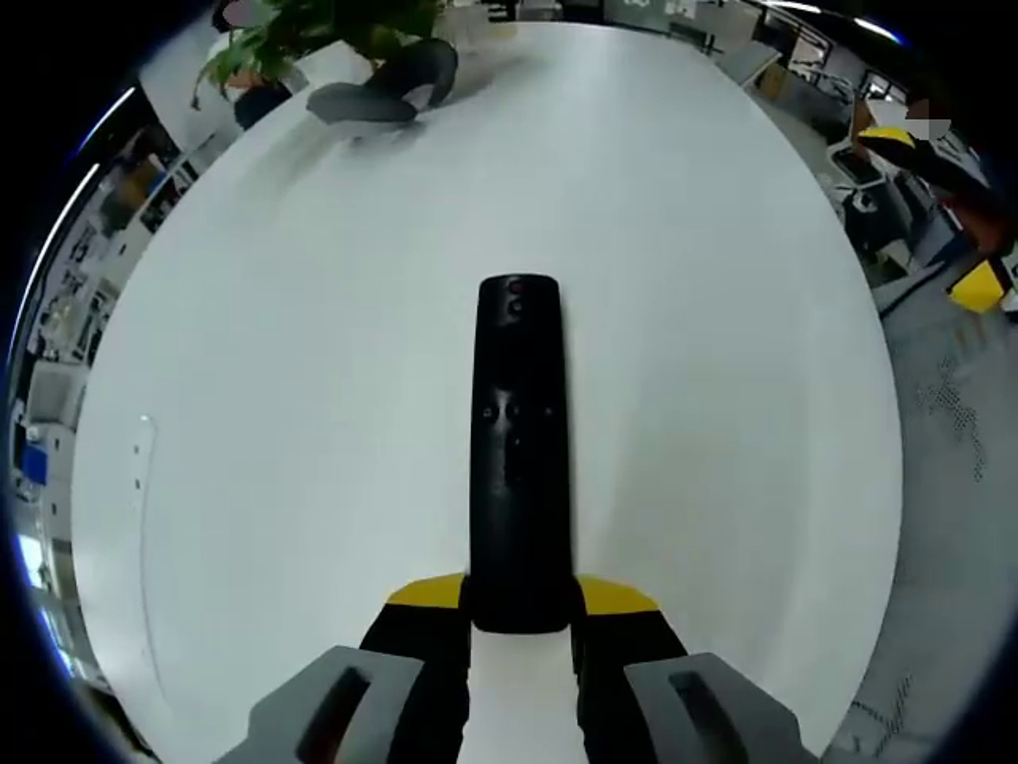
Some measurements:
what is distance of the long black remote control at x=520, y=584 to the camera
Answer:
Approx. 102 millimetres
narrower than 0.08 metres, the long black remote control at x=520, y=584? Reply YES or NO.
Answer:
YES
